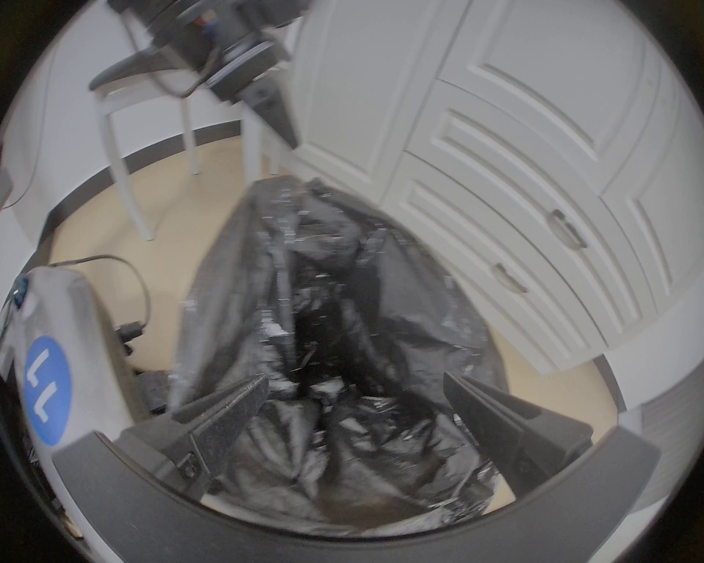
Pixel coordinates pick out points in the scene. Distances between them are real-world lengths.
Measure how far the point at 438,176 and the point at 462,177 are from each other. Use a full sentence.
The point at 438,176 and the point at 462,177 sit about 5.5 cm from each other.
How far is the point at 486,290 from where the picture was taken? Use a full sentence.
Measured from the camera, the point at 486,290 is 45.5 cm away.
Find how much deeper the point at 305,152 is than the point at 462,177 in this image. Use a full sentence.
In this image, the point at 305,152 is behind the point at 462,177 by roughly 22.2 cm.
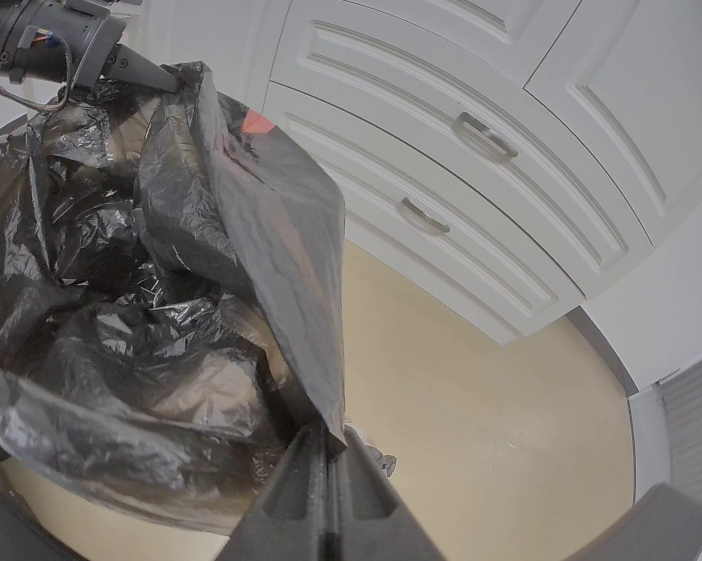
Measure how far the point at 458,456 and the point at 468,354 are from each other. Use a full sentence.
The point at 458,456 and the point at 468,354 sit about 23.3 cm from each other.
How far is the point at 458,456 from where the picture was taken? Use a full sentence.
Measured from the camera, the point at 458,456 is 37.1 cm away.
